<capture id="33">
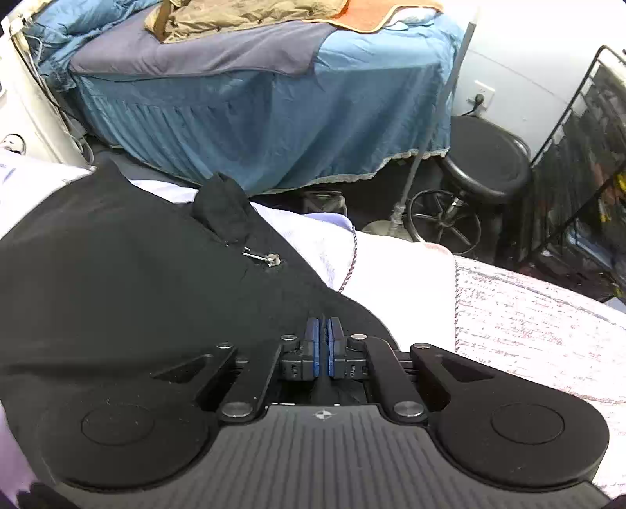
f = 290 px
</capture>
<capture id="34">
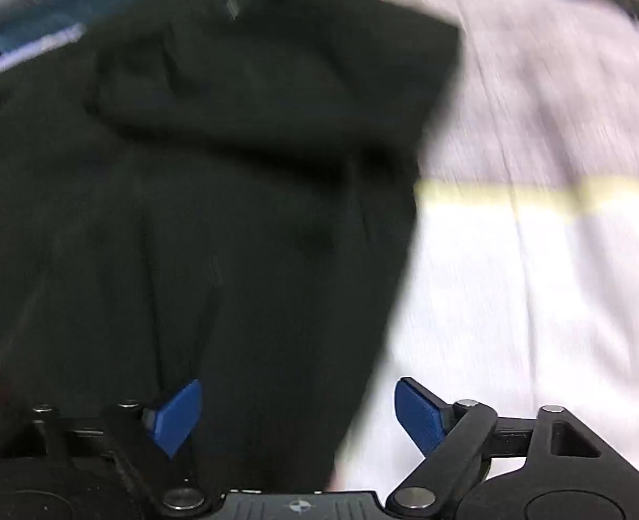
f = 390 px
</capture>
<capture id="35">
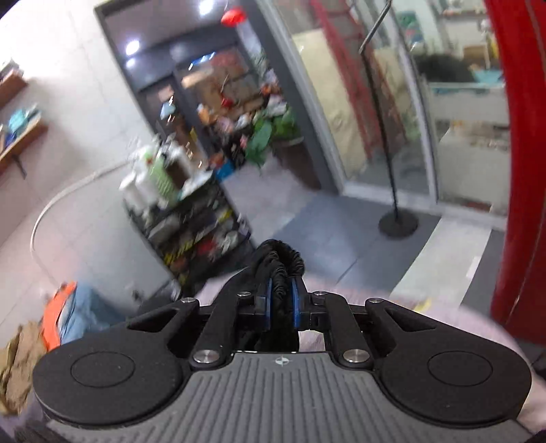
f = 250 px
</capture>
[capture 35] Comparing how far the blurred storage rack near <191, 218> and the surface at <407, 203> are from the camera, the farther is the surface at <407, 203>.
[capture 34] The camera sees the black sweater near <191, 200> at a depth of 32 centimeters.
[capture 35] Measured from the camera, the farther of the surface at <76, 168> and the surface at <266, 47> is the surface at <266, 47>.
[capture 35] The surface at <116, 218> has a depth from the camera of 120 centimeters.
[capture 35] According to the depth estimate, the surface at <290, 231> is 202 centimeters from the camera.
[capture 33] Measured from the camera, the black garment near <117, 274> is 20 centimeters away.
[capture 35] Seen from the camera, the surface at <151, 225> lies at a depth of 83 centimeters.
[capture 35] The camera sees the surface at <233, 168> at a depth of 412 centimeters.
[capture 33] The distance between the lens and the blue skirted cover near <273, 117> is 60 centimeters.
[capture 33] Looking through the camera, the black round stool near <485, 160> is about 68 centimeters away.
